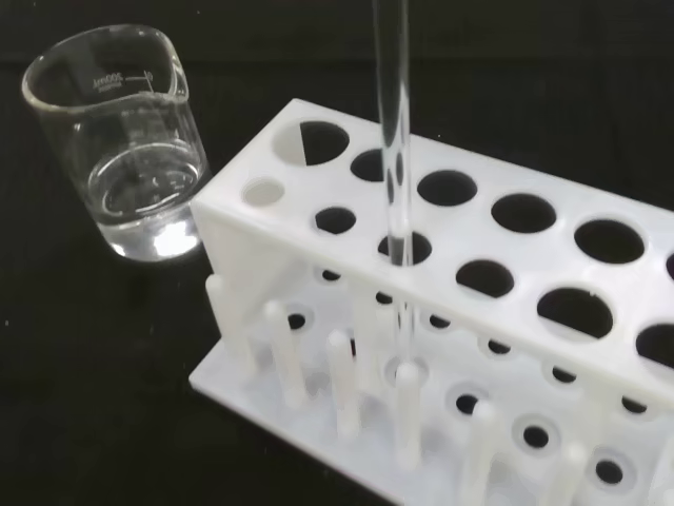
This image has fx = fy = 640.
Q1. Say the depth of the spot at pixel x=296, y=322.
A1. It's about 30.6cm away.

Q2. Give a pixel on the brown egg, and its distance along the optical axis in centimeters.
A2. This image doesn't seem to have a brown egg in it.

